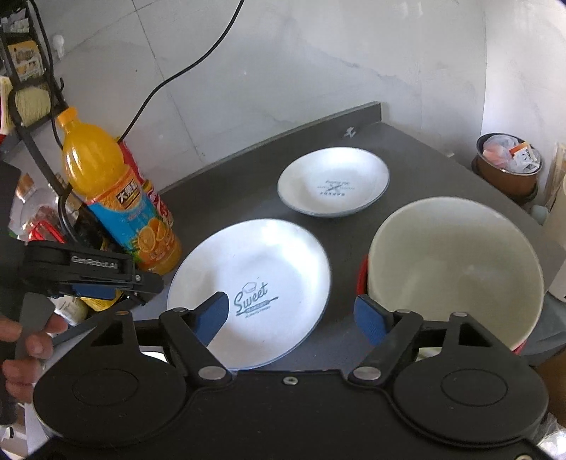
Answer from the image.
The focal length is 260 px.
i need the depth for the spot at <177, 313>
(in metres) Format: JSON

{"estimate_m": 0.088}

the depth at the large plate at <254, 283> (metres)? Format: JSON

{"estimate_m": 0.335}

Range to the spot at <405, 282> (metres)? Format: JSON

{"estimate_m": 0.228}

